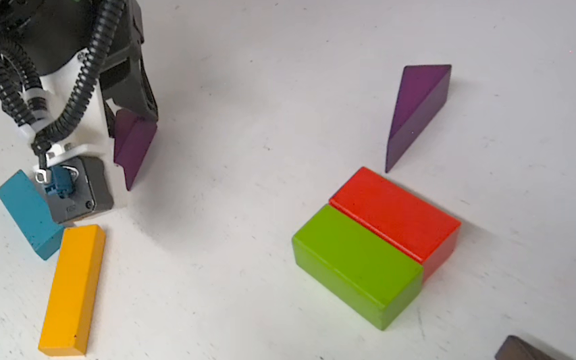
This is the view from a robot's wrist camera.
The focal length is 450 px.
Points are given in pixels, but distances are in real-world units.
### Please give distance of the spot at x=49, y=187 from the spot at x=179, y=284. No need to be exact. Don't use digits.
ten centimetres

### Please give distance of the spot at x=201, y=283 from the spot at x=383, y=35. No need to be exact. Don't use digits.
twenty-three centimetres

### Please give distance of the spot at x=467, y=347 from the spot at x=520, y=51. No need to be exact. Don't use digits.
twenty centimetres

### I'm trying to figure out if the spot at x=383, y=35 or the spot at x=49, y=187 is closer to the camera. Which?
the spot at x=49, y=187

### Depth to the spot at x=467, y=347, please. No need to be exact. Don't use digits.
twenty-six centimetres

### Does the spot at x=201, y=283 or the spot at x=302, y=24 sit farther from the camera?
the spot at x=302, y=24

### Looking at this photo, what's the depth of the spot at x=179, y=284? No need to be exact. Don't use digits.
twenty-nine centimetres

